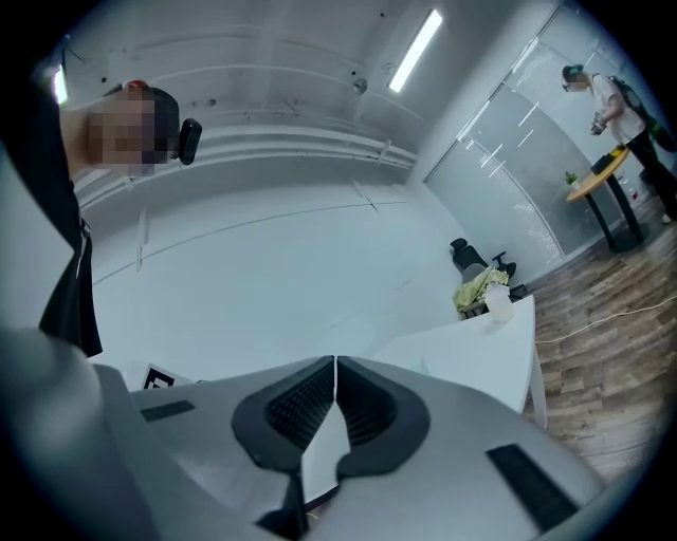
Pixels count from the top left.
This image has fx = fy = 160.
Is the point at (302,306) nearer to the point the photo was taken from than the point at (438,353)?
nope
Q: distance between the point at (313,264) and the point at (251,222) (cm)?
65.5cm
distance from the point at (302,306) to the point at (269,317) (cm)?
22.5cm
